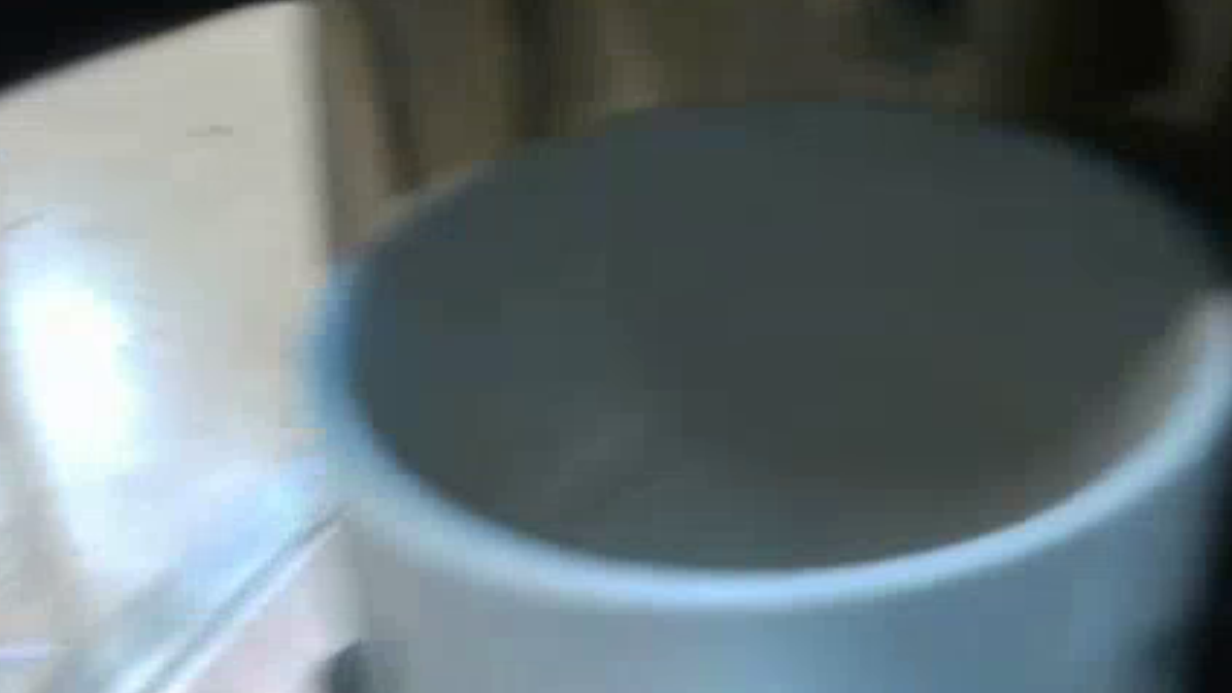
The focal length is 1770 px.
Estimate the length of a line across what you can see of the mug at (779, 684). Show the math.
True size ≈ 7.1 cm
Edge pixels: (368, 684), (1169, 684)
Size in pixels = 1169 − 368 = 801 px
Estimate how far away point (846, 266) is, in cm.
18.5
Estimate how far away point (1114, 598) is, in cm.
14.0
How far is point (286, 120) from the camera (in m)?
0.533
